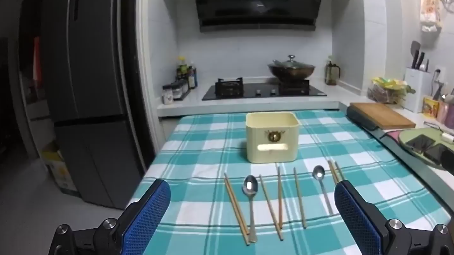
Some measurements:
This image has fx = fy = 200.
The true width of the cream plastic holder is 153 mm.
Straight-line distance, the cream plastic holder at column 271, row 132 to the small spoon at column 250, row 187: 170 mm.
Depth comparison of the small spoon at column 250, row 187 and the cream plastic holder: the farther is the cream plastic holder.
